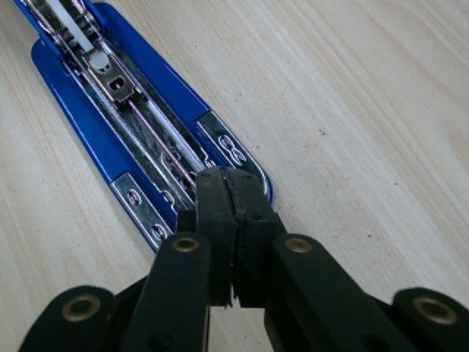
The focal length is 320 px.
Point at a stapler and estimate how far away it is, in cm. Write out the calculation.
Location: (151, 132)
Edge pixels: (82, 142), (177, 76)
Size in the image = sqrt((177 - 82)**2 + (142 - 76)**2) = 116 px
Actual size ~ 5.2 cm
Depth = focal length * actual size / size in the image = 320 * 5.2 / 116 = 14.3 cm
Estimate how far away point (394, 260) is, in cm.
13.2
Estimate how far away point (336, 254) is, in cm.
13.4
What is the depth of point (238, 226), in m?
0.07
